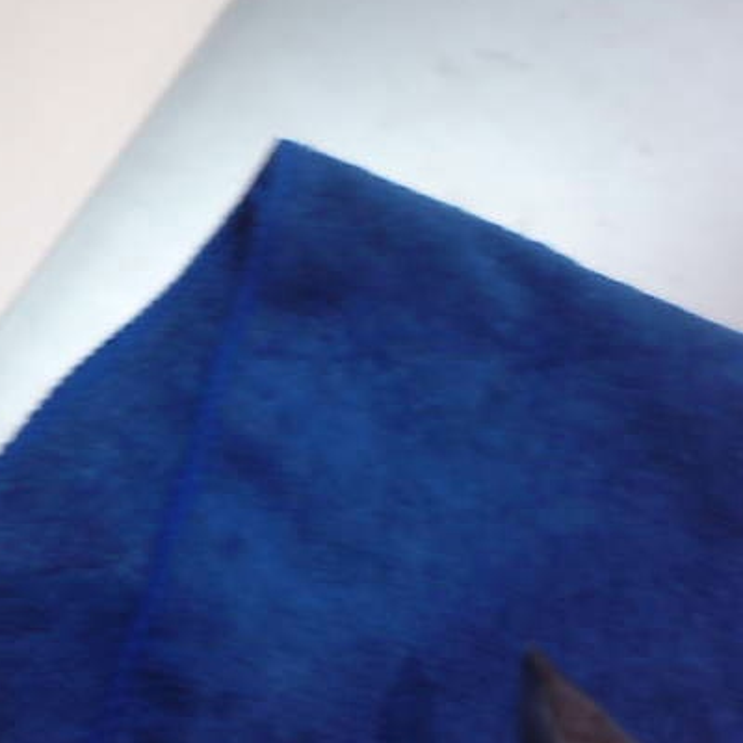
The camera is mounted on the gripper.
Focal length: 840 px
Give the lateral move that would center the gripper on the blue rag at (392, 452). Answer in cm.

right 2.9 centimeters

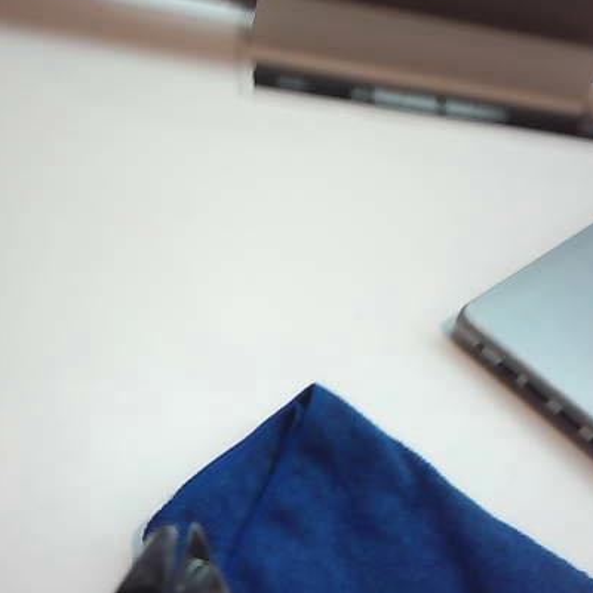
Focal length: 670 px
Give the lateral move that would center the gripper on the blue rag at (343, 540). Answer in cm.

right 5.1 centimeters

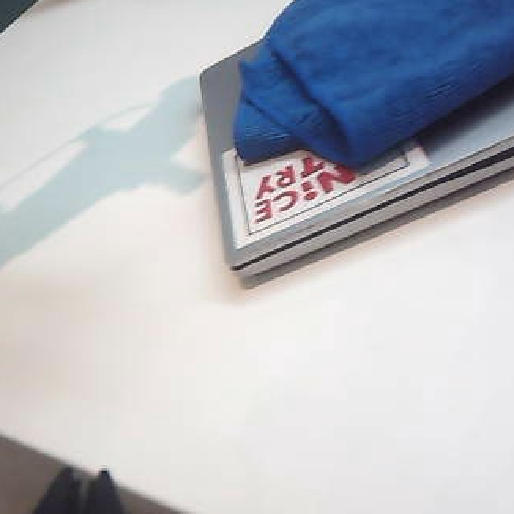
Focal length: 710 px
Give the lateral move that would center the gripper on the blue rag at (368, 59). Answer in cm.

right 11.4 centimeters

